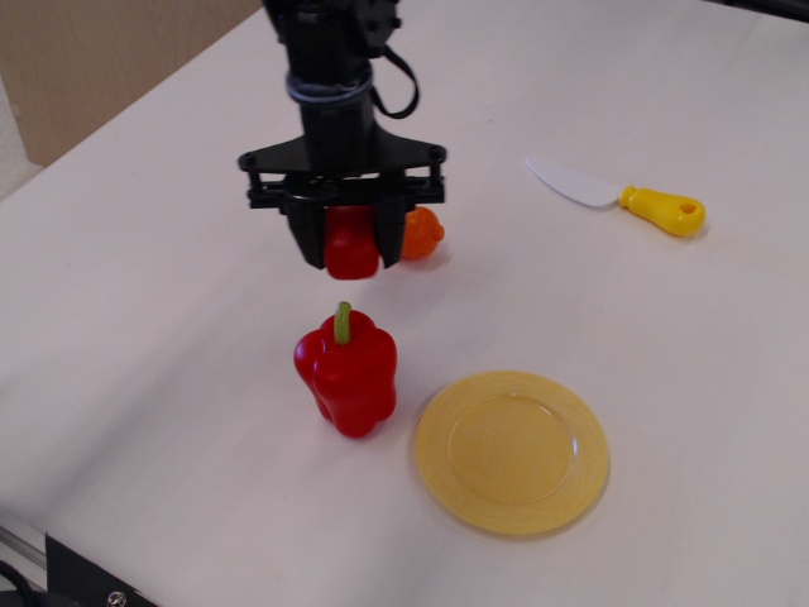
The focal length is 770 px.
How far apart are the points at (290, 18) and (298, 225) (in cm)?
11.0
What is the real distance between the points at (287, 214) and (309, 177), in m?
0.024
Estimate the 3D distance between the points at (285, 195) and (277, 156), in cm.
2.0
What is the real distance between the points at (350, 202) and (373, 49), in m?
0.088
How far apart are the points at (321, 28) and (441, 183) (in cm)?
10.4
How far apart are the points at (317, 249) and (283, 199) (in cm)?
3.7
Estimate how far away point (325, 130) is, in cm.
35.5
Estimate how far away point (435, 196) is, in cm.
38.8
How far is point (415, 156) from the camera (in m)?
0.375
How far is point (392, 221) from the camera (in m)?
0.390
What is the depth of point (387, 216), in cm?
38.7
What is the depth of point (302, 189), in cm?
38.7
